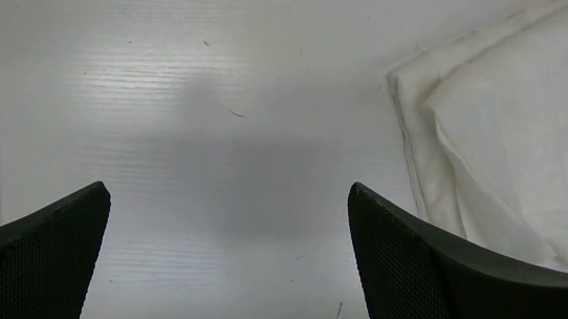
Sideways adjustment for the cloth seen at (487, 112)?

Right: 19.1 cm.

Looking down the gripper's axis, how far ahead of the tips is the cloth seen at (487, 112)?

13.4 cm.

